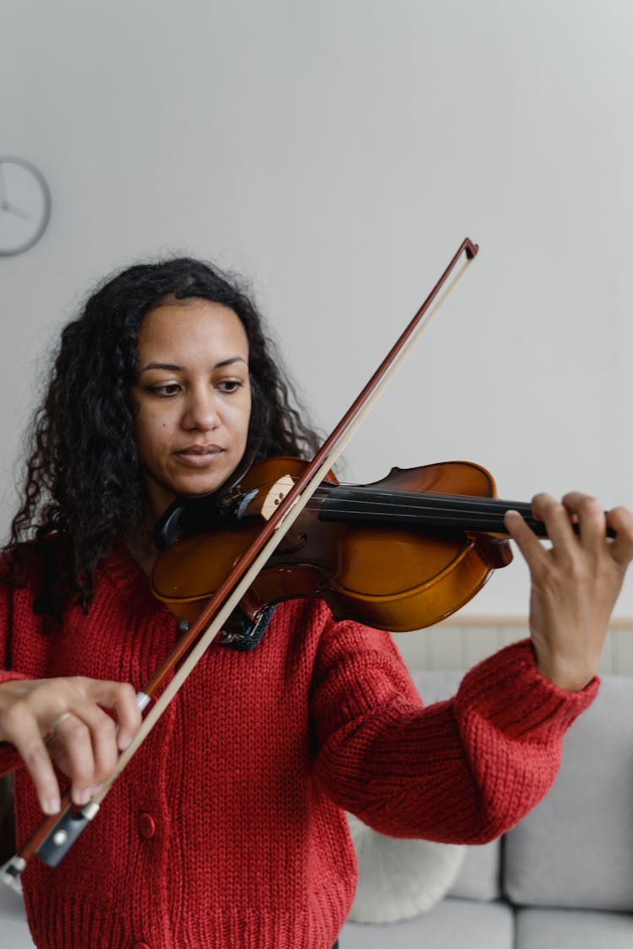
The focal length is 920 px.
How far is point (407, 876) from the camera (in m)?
1.93
